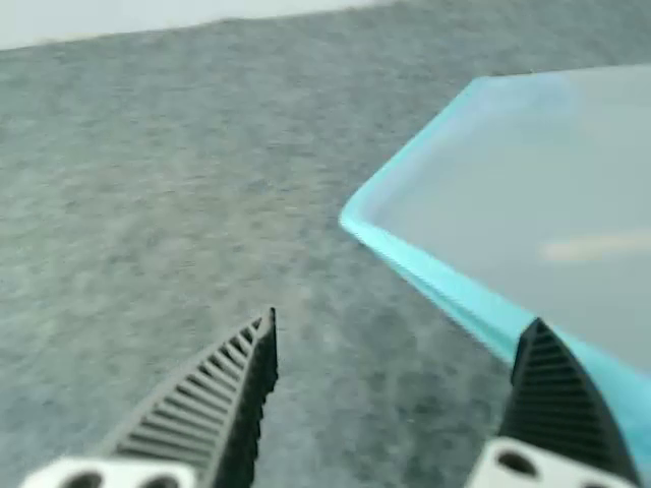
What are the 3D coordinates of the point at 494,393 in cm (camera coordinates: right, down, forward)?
(7.4, 6.4, 20.0)

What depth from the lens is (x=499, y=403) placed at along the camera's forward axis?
198mm

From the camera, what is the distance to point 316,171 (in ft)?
0.89

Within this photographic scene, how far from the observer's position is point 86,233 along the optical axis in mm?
267

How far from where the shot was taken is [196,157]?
0.29 metres

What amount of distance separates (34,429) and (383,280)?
18.0cm

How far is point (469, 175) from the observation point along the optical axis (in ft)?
0.87

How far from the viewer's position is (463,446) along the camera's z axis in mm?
190

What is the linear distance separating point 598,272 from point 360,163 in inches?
5.33

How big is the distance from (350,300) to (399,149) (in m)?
0.10

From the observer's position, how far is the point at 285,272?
0.24 m

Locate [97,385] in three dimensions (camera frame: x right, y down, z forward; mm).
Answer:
(-108, 66, 219)

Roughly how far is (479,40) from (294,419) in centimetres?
28.1

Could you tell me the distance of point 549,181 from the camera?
252 millimetres

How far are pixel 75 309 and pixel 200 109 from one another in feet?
0.49

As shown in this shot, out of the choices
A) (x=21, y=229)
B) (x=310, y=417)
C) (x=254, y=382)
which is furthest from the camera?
(x=21, y=229)

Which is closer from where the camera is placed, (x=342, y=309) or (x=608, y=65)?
(x=342, y=309)

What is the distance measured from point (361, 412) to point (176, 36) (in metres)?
0.32

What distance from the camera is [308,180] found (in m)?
0.27

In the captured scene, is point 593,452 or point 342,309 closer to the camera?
point 593,452

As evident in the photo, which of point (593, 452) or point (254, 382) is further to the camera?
point (254, 382)

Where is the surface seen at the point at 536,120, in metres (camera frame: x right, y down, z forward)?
(0.131, -0.078, 0.285)

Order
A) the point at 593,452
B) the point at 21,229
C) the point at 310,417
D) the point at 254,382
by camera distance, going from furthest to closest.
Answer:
the point at 21,229 > the point at 310,417 > the point at 254,382 > the point at 593,452
